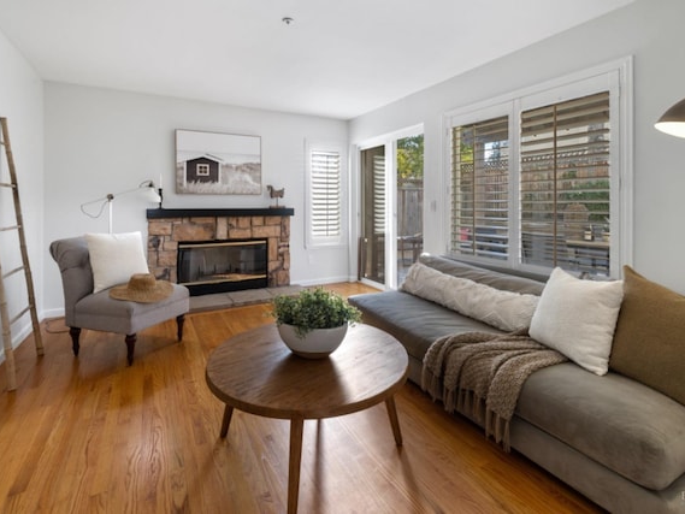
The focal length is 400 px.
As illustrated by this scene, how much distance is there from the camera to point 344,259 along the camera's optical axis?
6.01 meters

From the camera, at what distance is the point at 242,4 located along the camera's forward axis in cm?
258

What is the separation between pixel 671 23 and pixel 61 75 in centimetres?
496

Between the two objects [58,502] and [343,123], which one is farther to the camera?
[343,123]

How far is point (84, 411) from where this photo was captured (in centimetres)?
227

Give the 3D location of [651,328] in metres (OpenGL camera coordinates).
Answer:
(1.37, -0.31, -1.78)

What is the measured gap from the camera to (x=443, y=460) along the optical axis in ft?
6.06

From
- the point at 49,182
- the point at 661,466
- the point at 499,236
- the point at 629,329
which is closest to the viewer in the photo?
the point at 661,466

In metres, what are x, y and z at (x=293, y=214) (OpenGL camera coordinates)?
(-0.68, 0.57, -5.46)

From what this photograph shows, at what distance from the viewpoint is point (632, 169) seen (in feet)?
8.41

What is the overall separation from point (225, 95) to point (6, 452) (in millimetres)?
3887

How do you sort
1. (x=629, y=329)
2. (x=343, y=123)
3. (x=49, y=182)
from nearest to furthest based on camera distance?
(x=629, y=329), (x=49, y=182), (x=343, y=123)

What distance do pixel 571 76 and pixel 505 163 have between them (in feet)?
2.52

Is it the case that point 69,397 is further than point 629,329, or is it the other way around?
point 69,397

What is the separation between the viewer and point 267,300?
478cm

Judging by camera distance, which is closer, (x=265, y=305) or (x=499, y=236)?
(x=499, y=236)

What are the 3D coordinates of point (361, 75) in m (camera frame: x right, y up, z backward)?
(0.19, 1.77, -3.90)

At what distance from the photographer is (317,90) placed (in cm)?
441

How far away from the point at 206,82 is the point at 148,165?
1217 mm

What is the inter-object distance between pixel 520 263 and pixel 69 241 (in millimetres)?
3666

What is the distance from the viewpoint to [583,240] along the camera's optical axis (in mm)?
2868

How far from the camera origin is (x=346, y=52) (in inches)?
131

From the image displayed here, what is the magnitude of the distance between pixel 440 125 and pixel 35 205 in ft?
13.4
